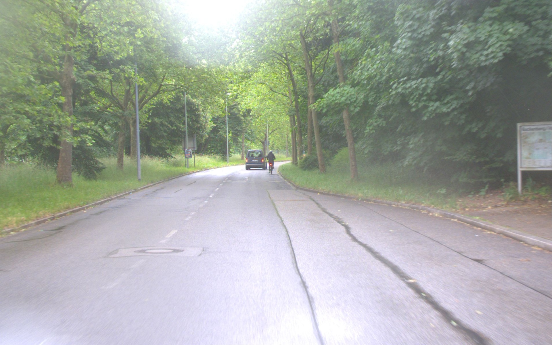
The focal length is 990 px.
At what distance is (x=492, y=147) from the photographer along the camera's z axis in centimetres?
2500

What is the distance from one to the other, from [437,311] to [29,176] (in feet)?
84.0

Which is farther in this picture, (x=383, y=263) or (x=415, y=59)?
(x=415, y=59)

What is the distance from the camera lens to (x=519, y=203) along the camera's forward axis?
23.4 m

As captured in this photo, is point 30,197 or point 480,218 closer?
point 480,218

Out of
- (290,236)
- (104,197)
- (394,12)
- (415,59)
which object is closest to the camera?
(290,236)

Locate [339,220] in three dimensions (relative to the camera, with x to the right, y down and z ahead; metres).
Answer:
(1.52, 1.20, 22.80)

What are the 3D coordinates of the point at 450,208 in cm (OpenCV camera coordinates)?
(427, 96, 2385)

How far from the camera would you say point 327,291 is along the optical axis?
11.0 metres

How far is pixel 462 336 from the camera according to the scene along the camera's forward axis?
8472 mm

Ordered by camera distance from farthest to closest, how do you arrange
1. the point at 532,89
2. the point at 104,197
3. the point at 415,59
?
the point at 104,197 > the point at 415,59 > the point at 532,89

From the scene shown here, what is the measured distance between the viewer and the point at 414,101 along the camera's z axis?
27099 mm

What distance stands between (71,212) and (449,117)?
33.5 feet

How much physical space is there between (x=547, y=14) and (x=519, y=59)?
4.84ft

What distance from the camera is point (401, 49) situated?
86.2ft

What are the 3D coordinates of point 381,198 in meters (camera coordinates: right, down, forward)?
(3.29, 0.91, 30.25)

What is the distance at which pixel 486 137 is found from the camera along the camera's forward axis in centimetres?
2459

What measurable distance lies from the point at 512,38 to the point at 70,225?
1064cm

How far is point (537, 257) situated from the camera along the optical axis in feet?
46.5

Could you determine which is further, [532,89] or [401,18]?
[401,18]

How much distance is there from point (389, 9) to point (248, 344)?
2254cm

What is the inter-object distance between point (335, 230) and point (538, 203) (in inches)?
240

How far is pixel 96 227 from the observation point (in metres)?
21.1
